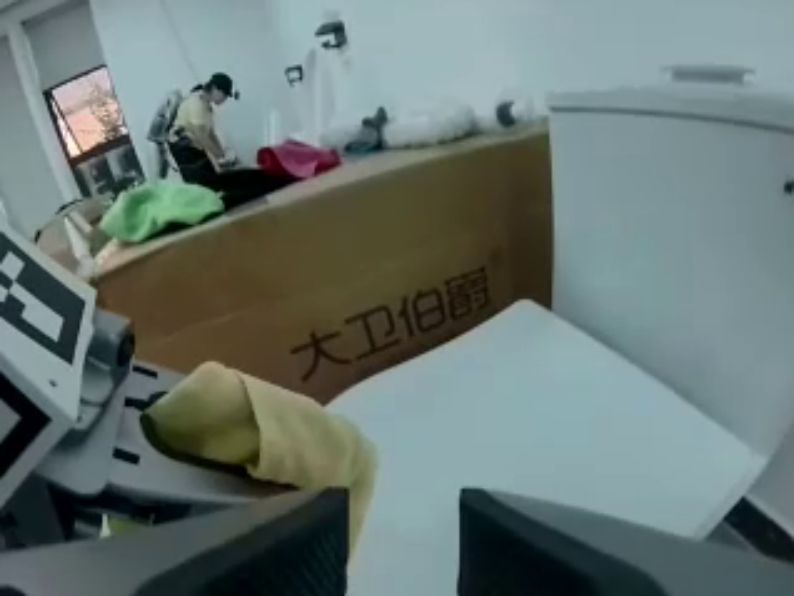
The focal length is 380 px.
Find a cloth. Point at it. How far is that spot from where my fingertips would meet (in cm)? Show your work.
Where the fingertips would meet: pixel (376, 480), depth ~ 10.7 cm
Cloth: pixel (258, 420), depth ~ 17.4 cm
Ahead = object depth - fingertip depth = 17.4 - 10.7 = 6.7 cm
Right of the fingertips ~ -6.2 cm
Down from the fingertips ~ 0.4 cm
Total distance = sqrt(ahead**2 + right**2 + down**2) = sqrt(6.7**2 + (-6.2)**2 + 0.4**2) = 9.1 cm
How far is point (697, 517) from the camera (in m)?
0.24
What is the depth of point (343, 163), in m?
0.70
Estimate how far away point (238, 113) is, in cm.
316.9
